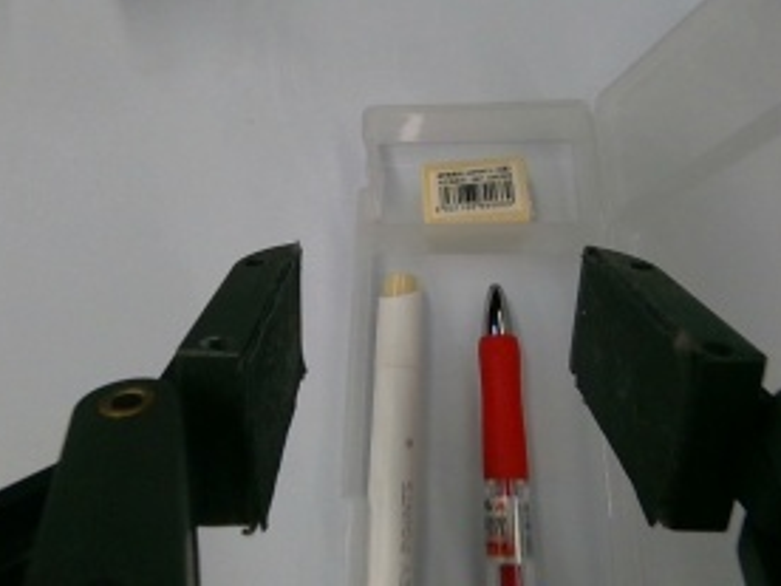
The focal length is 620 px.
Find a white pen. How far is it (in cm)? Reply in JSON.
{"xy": [397, 318], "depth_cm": 17.8}
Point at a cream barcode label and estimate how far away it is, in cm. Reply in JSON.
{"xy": [473, 191], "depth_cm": 18.7}
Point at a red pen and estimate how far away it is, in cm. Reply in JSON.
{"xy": [505, 460], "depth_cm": 15.8}
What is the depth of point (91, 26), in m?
0.249
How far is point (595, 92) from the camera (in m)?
0.213
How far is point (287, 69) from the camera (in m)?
0.230
